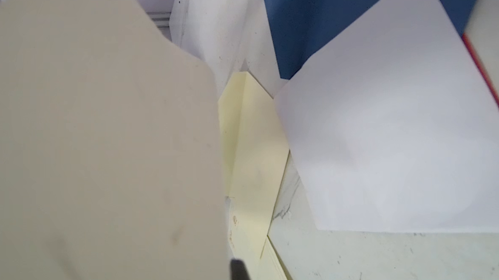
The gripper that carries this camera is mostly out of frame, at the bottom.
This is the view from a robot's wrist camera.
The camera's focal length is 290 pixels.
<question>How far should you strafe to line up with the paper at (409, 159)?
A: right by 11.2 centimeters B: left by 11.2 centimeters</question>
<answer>A: right by 11.2 centimeters</answer>
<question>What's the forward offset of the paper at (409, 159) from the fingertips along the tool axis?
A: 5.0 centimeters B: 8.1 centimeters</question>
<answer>B: 8.1 centimeters</answer>
